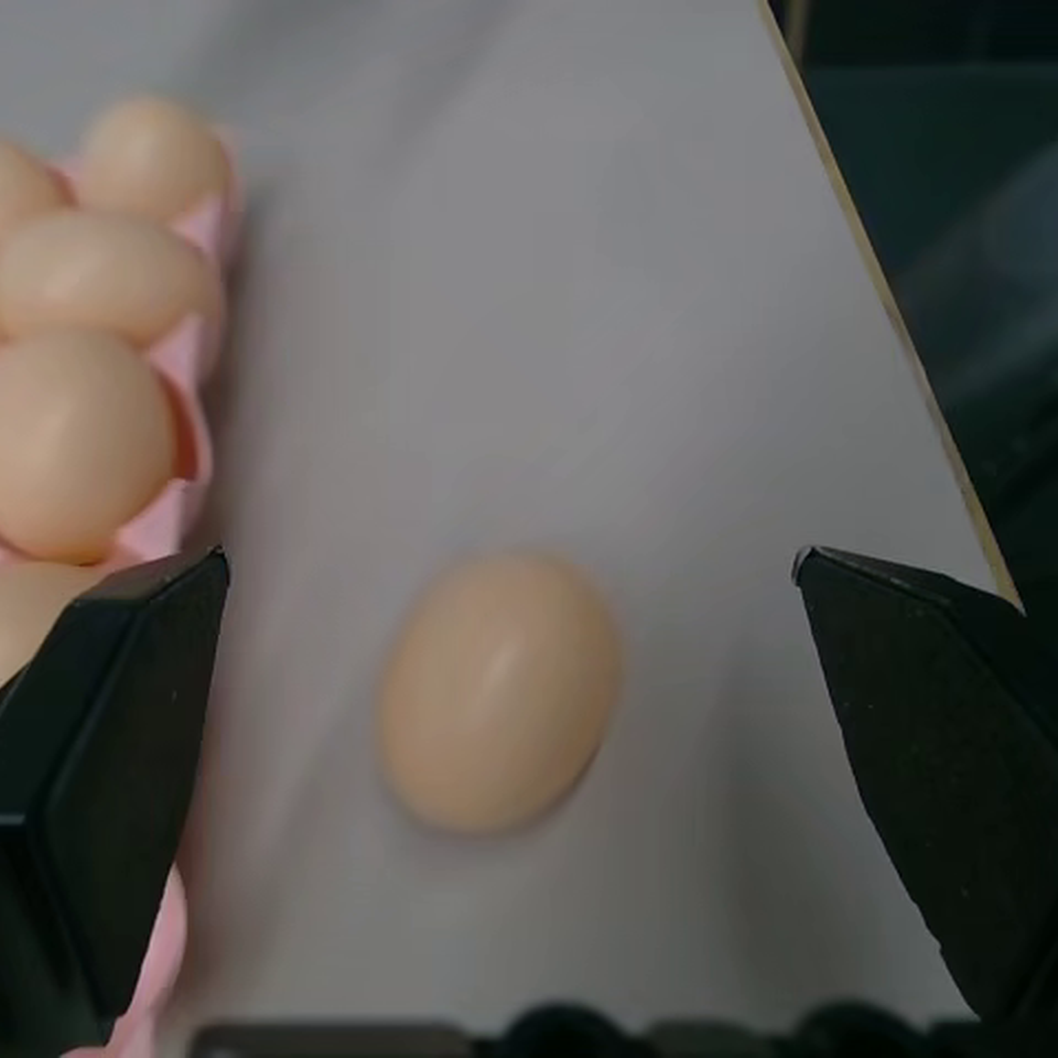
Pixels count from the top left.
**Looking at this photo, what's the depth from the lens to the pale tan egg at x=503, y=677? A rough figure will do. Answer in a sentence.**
The camera is separated from the pale tan egg at x=503, y=677 by 13 centimeters.

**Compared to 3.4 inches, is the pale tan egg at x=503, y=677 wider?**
no

